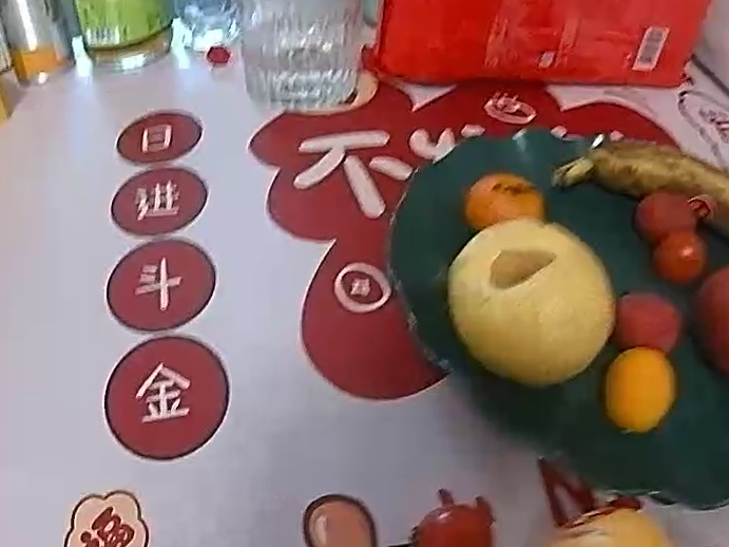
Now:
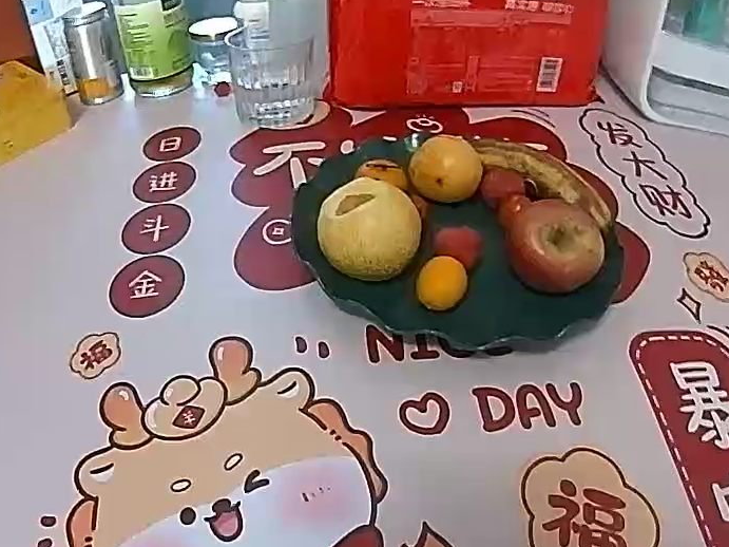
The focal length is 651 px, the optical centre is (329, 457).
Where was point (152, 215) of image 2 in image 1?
[151, 261]
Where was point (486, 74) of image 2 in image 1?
[584, 44]
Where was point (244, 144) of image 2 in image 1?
[267, 136]
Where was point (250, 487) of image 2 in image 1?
out of view
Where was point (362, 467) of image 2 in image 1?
out of view
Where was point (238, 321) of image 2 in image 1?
[337, 463]
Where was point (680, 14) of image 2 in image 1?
out of view
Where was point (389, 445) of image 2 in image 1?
out of view
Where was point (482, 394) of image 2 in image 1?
out of view
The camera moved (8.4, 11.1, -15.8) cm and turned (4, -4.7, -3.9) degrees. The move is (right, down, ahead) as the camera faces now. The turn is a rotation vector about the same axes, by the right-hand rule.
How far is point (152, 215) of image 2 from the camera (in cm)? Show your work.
In image 1: (151, 261)
Lens distortion: too large to triangulate
Depth: about 48.8 cm
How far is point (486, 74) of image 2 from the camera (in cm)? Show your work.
In image 1: (584, 44)
Lens distortion: too large to triangulate
Depth: about 54.3 cm
